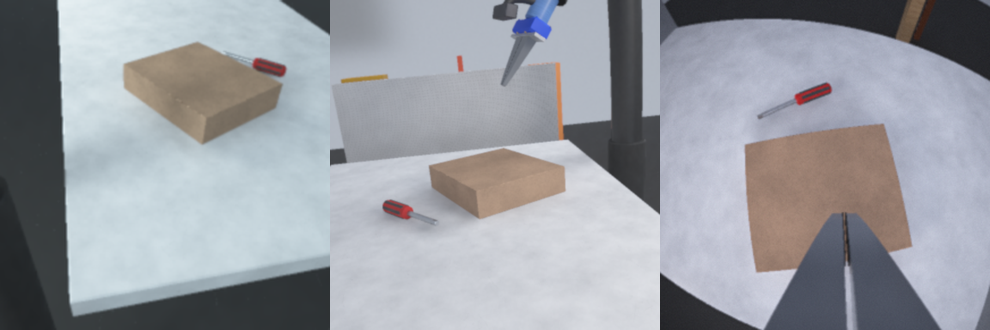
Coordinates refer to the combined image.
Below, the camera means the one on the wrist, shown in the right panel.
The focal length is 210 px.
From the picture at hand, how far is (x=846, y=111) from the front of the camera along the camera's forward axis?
36.1 cm

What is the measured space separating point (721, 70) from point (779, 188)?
0.347 metres

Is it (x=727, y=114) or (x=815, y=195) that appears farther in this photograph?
(x=727, y=114)

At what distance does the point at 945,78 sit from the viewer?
15.53 inches

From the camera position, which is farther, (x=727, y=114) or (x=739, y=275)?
(x=727, y=114)

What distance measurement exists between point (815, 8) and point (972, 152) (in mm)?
2186

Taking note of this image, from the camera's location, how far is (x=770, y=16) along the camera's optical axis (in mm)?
1717

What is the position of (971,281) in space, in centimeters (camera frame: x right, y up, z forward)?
(25.7, -20.0, 25.4)

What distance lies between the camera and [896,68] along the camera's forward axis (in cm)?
39.9

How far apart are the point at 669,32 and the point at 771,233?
5.316ft

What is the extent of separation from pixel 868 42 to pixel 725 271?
55.5 centimetres

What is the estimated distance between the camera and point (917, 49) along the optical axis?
1.399 ft

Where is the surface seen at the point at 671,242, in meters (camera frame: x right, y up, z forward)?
(-0.288, -0.133, 0.289)

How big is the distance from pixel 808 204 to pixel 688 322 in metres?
1.425

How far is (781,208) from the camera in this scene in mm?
259

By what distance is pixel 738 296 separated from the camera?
26.1cm

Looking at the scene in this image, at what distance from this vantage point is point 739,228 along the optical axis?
0.298m

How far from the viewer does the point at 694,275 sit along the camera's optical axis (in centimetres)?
27.1

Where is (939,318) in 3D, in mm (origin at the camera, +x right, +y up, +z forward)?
(191, -253, 237)

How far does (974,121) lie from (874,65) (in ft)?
0.817
